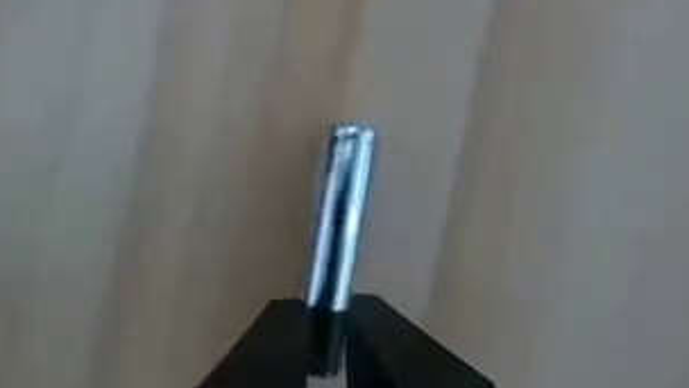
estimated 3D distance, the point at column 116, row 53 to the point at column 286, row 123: 32 mm
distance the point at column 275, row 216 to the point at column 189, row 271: 18 mm
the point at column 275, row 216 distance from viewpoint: 129 mm
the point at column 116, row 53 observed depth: 123 mm
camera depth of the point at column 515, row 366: 138 mm
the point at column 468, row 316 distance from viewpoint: 136 mm
